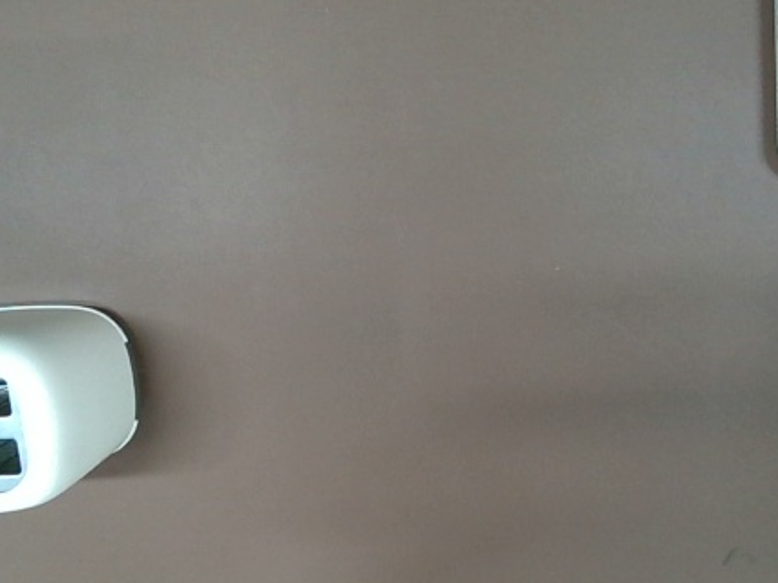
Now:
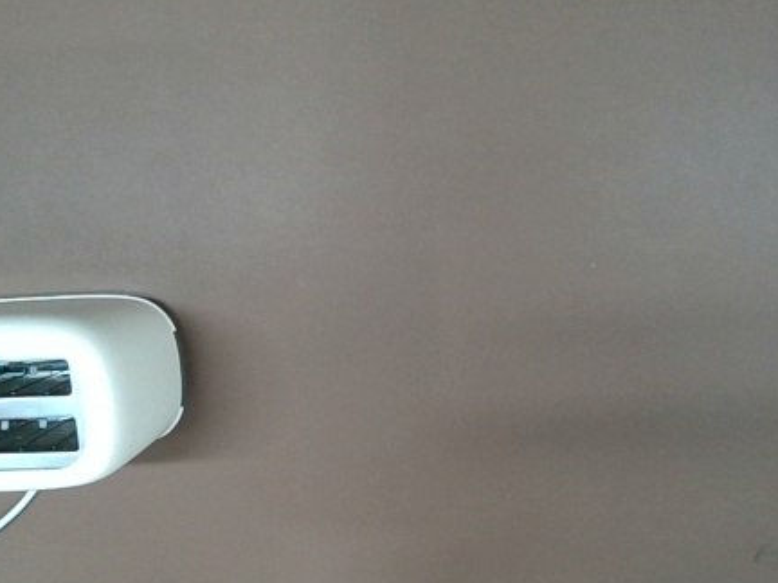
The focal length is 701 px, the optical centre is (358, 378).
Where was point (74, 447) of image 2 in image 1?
[17, 469]
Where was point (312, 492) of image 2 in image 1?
[274, 504]
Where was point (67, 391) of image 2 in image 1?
[7, 411]
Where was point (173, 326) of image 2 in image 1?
[125, 337]
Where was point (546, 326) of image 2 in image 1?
[511, 331]
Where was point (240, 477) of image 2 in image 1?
[199, 491]
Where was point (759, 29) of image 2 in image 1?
[722, 23]
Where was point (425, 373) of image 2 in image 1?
[388, 381]
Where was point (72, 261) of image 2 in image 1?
[17, 270]
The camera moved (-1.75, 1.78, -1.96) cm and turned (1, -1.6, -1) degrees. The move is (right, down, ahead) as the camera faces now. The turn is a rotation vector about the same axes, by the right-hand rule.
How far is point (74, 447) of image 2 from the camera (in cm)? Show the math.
Same point in image 1: (17, 469)
Lens distortion: small
Corrected for the turn = (17, 469) rotated by (-1, 1.6, 1) degrees = (39, 474)
Disparity in x = 39 - 74 = -35 px
Pixels from centre = 39 - 358 = -319 px
Depth = (focal length × move right - pixels from centre × move ahead) / disparity = (701 × (-1.75) - (-319) × (-1.96)) / (-35) = (-1226.75 - 625.24) / (-35) = -1851.99 / (-35) = 52.9 cm
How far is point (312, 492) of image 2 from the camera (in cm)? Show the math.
Same point in image 1: (274, 504)
Lens distortion: small
Corrected for the turn = (274, 504) rotated by (-1, 1.6, 1) degrees = (291, 515)
Disparity in y = 515 - 492 = 23 px
Pixels from centre = 515 - 378 = 137 px
Depth = (focal length × move down - pixels from centre × move ahead) / disparity = (701 × 1.78 - 137 × (-1.96)) / 23 = (1247.78 - (-268.52)) / 23 = 1516.3 / 23 = 65.9 cm
